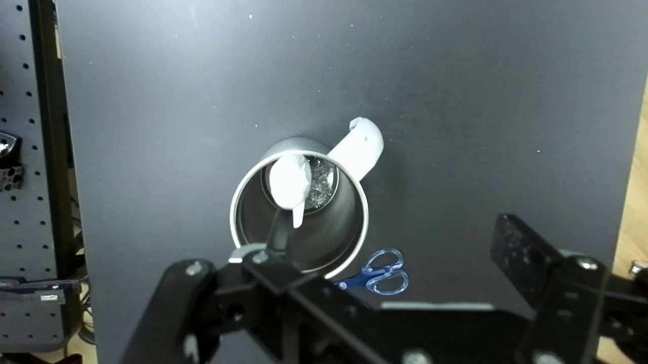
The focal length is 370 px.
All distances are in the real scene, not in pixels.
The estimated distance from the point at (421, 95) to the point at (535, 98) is 14.3 centimeters.
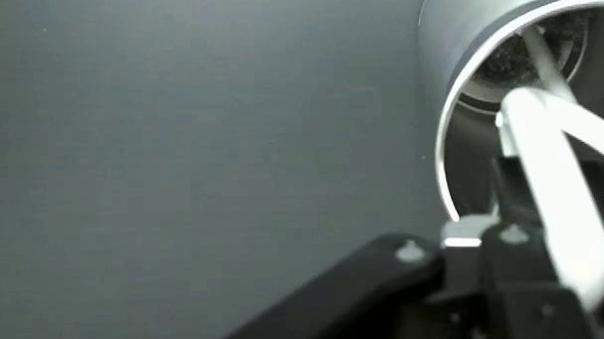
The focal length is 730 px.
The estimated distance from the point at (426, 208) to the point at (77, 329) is 24.2 centimeters.
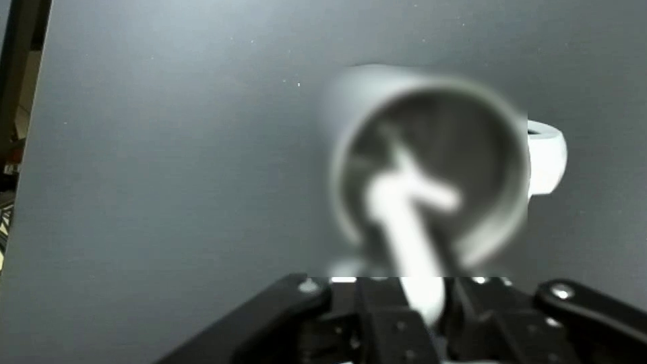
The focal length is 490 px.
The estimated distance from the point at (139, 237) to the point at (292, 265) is 14.5 centimeters.
